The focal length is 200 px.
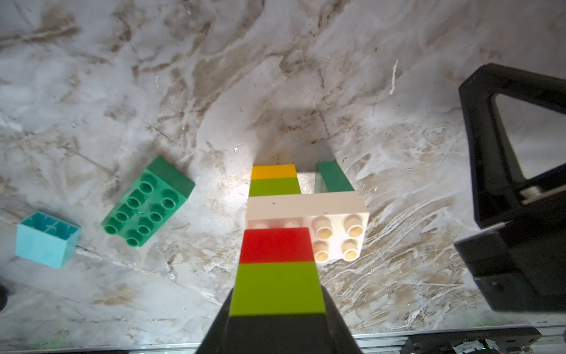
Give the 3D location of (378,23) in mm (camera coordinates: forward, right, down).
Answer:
(111, 55, -84)

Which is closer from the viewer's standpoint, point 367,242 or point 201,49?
point 201,49

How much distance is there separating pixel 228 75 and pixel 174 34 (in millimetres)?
32

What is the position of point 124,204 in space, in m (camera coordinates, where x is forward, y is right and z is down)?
(0.138, -0.108, 0.013)

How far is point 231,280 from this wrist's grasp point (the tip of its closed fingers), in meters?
0.135

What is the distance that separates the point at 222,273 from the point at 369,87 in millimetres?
201

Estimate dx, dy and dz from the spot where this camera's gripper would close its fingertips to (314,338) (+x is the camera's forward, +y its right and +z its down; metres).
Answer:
(-0.032, 0.011, -0.005)

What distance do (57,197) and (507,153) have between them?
29.6 centimetres

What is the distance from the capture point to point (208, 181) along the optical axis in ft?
0.504

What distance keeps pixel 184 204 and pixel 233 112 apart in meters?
0.083

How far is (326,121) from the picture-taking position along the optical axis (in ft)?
0.445

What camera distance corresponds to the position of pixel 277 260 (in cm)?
8.8

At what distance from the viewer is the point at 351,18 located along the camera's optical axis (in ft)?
0.357

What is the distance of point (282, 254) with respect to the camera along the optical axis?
91 mm

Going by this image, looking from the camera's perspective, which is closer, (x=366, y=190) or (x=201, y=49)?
(x=201, y=49)

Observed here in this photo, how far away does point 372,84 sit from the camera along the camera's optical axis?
12.5cm

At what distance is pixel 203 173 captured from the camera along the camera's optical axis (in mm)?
150

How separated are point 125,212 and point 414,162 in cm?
21.3

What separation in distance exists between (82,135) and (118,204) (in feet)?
0.158

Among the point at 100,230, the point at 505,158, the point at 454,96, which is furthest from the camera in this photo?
the point at 100,230

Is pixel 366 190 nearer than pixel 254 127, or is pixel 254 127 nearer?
pixel 254 127

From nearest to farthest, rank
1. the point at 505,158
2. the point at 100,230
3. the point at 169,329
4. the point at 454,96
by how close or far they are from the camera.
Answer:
1. the point at 505,158
2. the point at 454,96
3. the point at 100,230
4. the point at 169,329

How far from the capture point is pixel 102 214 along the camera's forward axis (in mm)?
163

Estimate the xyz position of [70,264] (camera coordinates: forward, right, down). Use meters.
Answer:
(0.190, -0.201, 0.071)

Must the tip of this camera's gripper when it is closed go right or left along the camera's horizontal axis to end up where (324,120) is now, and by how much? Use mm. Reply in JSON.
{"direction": "right", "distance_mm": 30}

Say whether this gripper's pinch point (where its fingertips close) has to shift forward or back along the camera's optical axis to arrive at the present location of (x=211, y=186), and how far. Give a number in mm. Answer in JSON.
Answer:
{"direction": "forward", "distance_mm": 61}

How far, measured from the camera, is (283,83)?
0.403 ft
